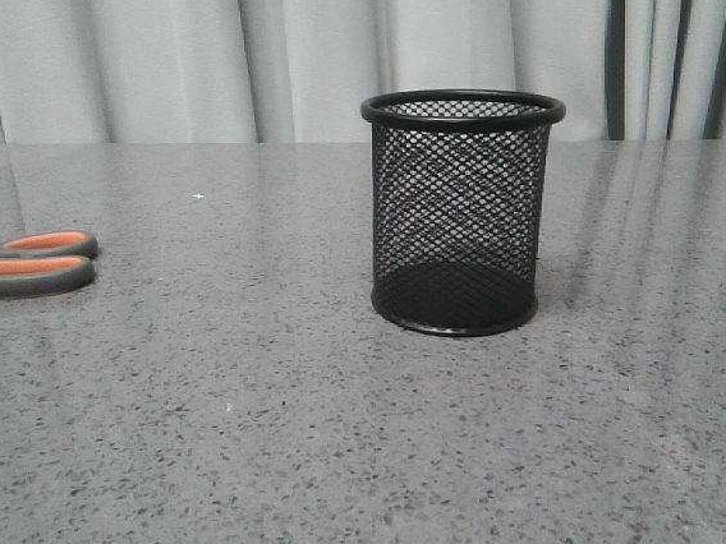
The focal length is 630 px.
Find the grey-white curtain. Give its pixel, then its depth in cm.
(51, 64), 63.8 cm
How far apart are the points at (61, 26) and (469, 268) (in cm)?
56.5
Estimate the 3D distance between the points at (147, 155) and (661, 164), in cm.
58.0
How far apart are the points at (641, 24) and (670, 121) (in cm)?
11.3
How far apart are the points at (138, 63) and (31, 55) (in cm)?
10.3
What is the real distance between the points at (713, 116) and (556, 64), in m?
0.218
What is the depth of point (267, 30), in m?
0.676
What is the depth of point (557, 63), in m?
0.684
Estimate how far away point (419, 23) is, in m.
0.637
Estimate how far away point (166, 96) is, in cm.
69.4
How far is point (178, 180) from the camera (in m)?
0.730
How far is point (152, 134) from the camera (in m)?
0.704
